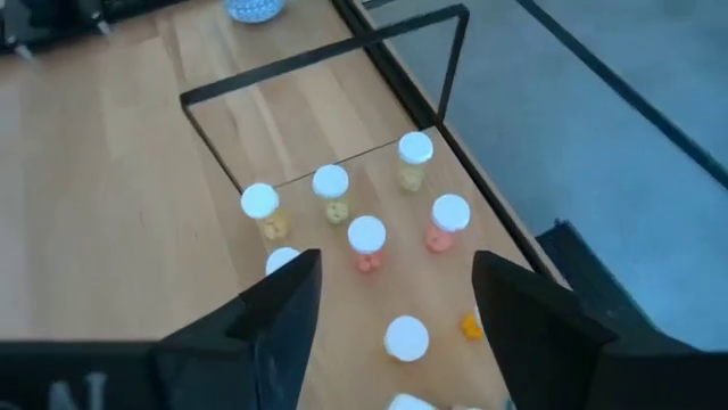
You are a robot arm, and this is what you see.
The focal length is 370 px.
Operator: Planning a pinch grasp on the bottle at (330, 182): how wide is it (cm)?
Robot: 2.1 cm.
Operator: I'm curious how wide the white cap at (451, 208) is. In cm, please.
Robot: 2.6 cm.
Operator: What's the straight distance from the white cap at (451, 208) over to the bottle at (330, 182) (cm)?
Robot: 9.0 cm.
